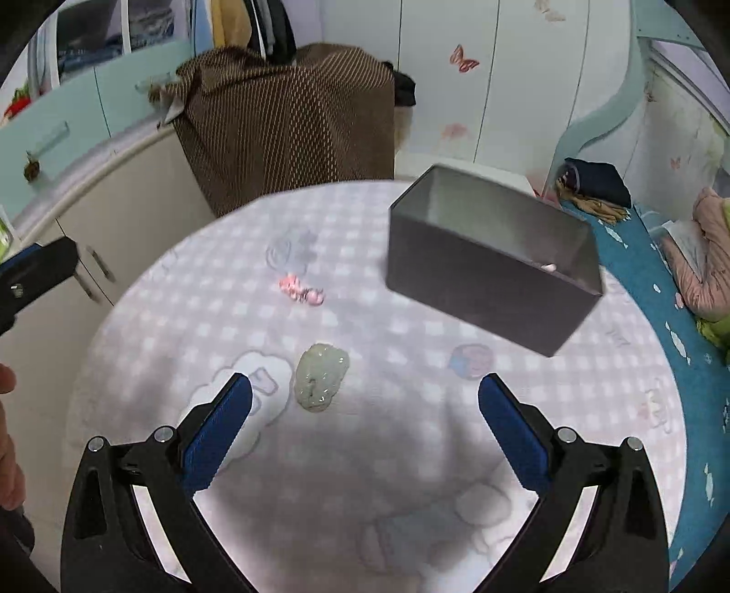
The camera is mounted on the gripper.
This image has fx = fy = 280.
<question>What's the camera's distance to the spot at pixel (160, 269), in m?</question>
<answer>I'd say 0.237 m.</answer>
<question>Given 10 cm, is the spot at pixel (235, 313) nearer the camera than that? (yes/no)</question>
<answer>no</answer>
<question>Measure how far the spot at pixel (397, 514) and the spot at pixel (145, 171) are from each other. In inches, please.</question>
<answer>roughly 33.7 in</answer>
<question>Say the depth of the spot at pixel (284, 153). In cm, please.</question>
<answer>It's roughly 57.2 cm from the lens.</answer>
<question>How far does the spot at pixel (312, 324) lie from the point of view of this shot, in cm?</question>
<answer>Around 19.5 cm.</answer>
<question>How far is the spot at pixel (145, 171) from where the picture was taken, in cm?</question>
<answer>Approximately 52.5 cm.</answer>
